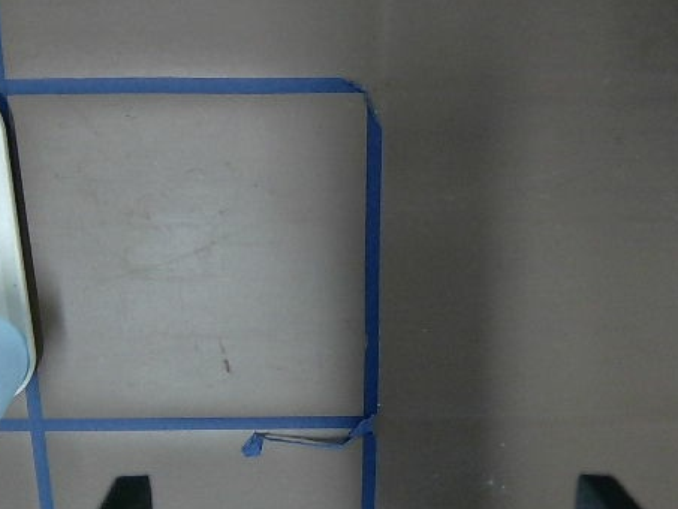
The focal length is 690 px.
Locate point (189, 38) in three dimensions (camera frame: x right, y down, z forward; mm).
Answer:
(-93, -135, 428)

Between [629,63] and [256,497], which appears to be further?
[256,497]

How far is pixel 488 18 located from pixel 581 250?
0.167m

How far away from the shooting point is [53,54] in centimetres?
42.7

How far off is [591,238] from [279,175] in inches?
8.46

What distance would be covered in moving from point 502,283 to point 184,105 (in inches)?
9.58

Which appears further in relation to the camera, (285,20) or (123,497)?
(285,20)

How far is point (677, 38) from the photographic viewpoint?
442 millimetres

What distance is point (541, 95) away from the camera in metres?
0.447

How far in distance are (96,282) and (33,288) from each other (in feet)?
0.143

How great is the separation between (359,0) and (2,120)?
9.36 inches

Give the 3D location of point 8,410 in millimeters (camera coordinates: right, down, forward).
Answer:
(-236, 112, 491)

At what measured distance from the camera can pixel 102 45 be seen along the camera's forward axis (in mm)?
427

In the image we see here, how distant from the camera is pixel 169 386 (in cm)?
49.1

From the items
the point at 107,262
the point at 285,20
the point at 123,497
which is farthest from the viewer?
the point at 107,262

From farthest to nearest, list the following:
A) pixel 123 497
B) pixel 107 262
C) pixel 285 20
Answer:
pixel 107 262, pixel 285 20, pixel 123 497

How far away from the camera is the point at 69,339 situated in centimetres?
47.9

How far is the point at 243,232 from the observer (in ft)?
1.519

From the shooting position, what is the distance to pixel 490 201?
46.4 centimetres

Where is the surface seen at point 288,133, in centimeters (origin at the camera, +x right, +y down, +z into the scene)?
(-3.3, -7.8, 44.7)

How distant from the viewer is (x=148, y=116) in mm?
440

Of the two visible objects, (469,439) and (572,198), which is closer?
(572,198)

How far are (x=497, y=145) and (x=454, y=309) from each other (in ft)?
0.377
